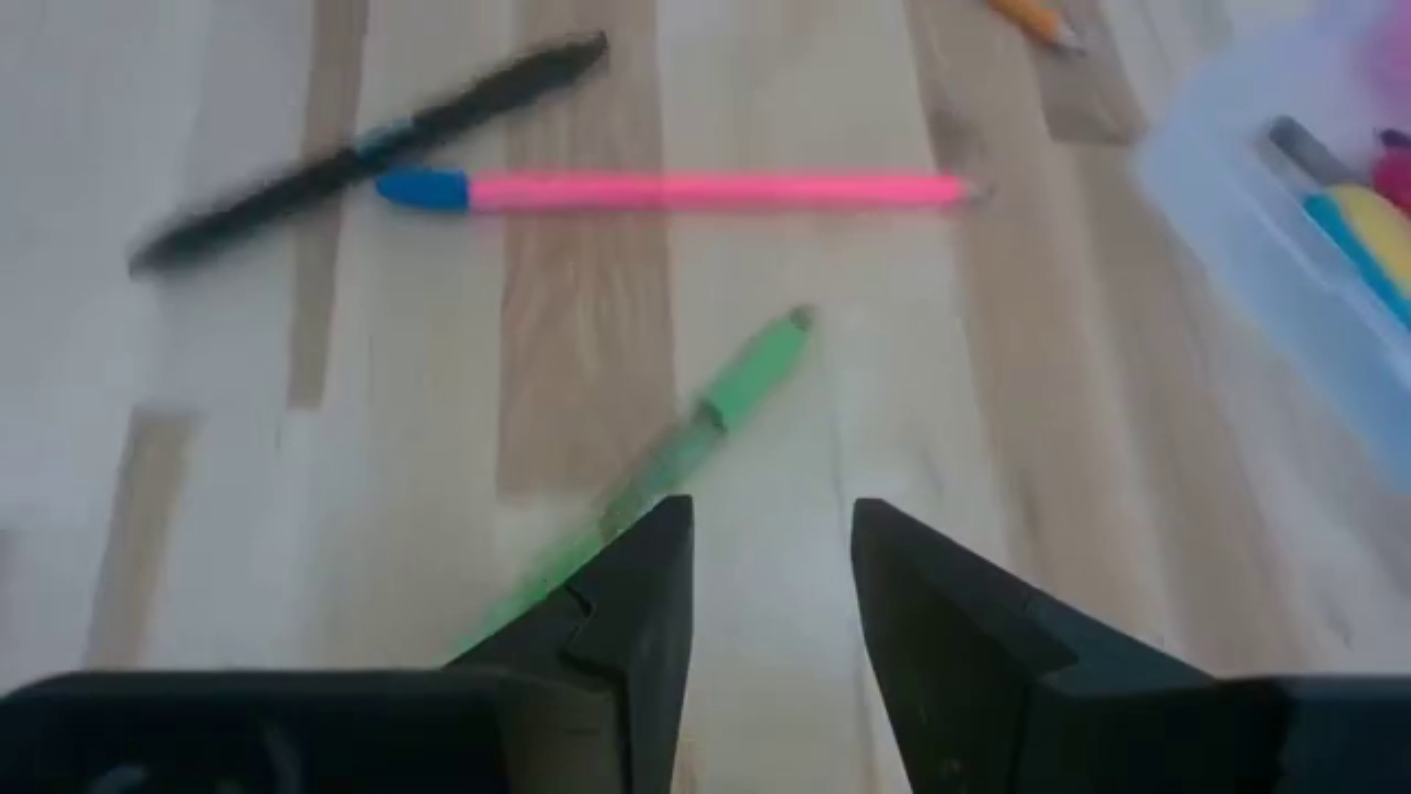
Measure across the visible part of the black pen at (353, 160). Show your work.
True size: about 14.6 cm
Opposite edges: (131, 267), (604, 41)
Apparent size = sqrt((604 - 131)^2 + (267 - 41)^2) = 524 px
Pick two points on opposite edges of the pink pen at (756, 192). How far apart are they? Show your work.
True size: about 17.7 cm
Opposite edges: (378, 189), (975, 194)
Apparent size = sqrt((975 - 378)^2 + (194 - 189)^2) = 597 px
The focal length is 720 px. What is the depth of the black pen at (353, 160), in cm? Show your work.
Depth = focal length * true size / apparent size = 720 * 14.6 / 524 = 20.1 cm
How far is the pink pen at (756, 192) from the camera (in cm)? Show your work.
Depth = focal length * true size / apparent size = 720 * 17.7 / 597 = 21.3 cm
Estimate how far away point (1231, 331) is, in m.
0.224
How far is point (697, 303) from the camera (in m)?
0.203
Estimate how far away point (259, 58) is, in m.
0.210
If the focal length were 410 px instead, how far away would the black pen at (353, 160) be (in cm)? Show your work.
Depth = focal length * true size / apparent size = 410 * 14.6 / 524 = 11.4 cm
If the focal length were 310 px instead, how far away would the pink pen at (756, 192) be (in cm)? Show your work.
Depth = focal length * true size / apparent size = 310 * 17.7 / 597 = 9.2 cm
